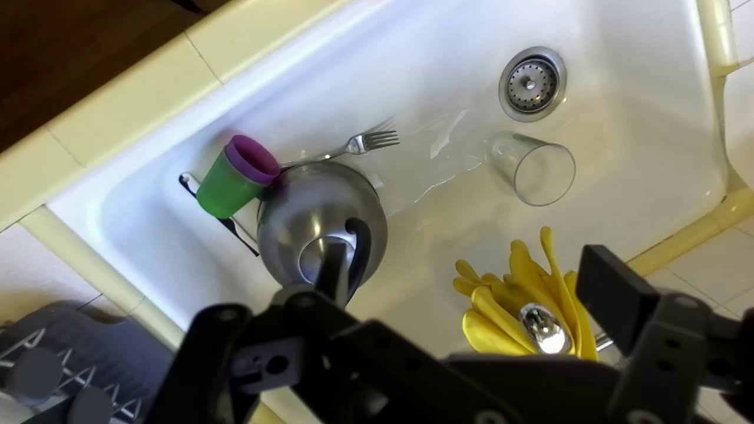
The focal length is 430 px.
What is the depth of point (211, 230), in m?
0.655
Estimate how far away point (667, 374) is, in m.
0.082
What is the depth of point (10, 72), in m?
1.220
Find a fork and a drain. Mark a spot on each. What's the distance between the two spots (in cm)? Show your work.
Fork: pixel (378, 137), depth: about 64.7 cm
Drain: pixel (532, 78), depth: about 66.0 cm
Difference in the image plane: about 25.3 cm
Depth difference = 66.0 - 64.7 = 1.3 cm
Straight-line distance = sqrt(difference in the image plane^2 + depth difference^2) = sqrt(25.3^2 + 1.3^2) = 25.3 cm
